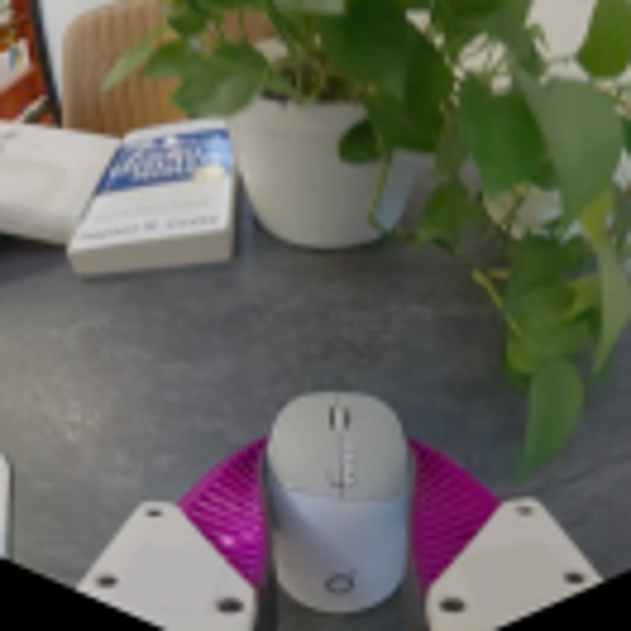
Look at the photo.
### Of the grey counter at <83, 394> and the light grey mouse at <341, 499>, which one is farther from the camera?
The more distant is the grey counter.

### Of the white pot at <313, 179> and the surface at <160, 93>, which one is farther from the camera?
The more distant is the surface at <160, 93>.

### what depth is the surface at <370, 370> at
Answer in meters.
0.255 meters or so.

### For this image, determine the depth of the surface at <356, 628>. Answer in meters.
Approximately 0.158 meters.

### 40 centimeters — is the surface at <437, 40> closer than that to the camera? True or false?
true

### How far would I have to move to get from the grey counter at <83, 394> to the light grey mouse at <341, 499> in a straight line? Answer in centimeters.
Best guess: 20.7 centimeters.

